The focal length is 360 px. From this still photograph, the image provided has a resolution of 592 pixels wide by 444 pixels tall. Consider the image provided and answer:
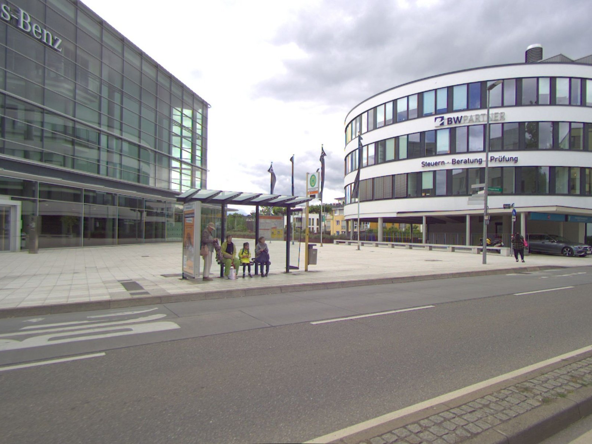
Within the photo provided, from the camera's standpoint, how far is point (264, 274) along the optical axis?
11679 millimetres

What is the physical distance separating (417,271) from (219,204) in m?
6.99

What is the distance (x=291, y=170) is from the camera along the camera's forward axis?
3717cm

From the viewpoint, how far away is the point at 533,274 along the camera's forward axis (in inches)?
513

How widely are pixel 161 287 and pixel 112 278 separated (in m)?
3.07

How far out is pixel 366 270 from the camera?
497 inches

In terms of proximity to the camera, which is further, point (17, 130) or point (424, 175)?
point (17, 130)

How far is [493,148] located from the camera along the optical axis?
3166 cm

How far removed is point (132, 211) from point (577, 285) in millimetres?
58663

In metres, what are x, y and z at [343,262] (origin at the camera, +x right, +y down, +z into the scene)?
(2.15, 1.75, 16.34)

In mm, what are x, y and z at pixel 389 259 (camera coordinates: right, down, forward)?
(4622, 1789, 18007)

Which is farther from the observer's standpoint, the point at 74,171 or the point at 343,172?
the point at 343,172

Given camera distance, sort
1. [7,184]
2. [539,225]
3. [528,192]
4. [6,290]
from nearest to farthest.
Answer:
[6,290], [528,192], [539,225], [7,184]

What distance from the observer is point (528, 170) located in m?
35.6

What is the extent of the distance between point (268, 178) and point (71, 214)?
105 ft

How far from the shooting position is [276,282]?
967 centimetres

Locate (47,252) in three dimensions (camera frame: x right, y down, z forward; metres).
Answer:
(-13.05, 1.54, 19.17)

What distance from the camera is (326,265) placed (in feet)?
49.5

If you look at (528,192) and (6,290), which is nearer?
(6,290)

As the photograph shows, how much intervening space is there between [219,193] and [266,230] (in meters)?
2.09

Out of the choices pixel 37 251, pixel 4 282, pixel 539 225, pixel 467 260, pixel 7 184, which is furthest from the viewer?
pixel 7 184

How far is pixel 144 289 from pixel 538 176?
37274mm

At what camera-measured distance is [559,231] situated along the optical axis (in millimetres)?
32053
